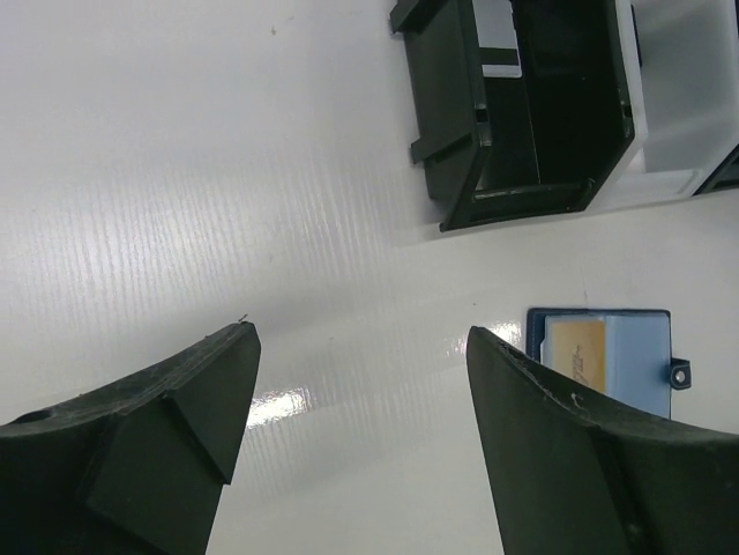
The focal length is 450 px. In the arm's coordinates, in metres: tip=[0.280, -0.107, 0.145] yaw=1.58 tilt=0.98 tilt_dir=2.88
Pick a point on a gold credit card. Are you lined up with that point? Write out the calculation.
Gold credit card: pixel (575, 341)
Where the gripper would land, going straight down: (286, 316)
Gap right in the picture ≈ 0.224 m
Gap up in the picture ≈ -0.021 m
Picture right, in the arm's axes = (cos(yaw), sin(yaw)) = (cos(1.58), sin(1.58)) = (-0.009, 1.000)
Picture up, in the arm's axes = (-sin(yaw), cos(yaw)) = (-1.000, -0.009)
Move = gap right · picture right + gap up · picture up = 0.224 · (-0.009, 1.000) + (-0.021) · (-1.000, -0.009) = (0.019, 0.224) m
Target = tip + move = (0.280, -0.107) + (0.019, 0.224) = (0.299, 0.117) m
Length of the move = √(0.019² + 0.224²) = 0.225 m
Lined up (within 0.02 m)? 0.225 ≥ 0.02, so no
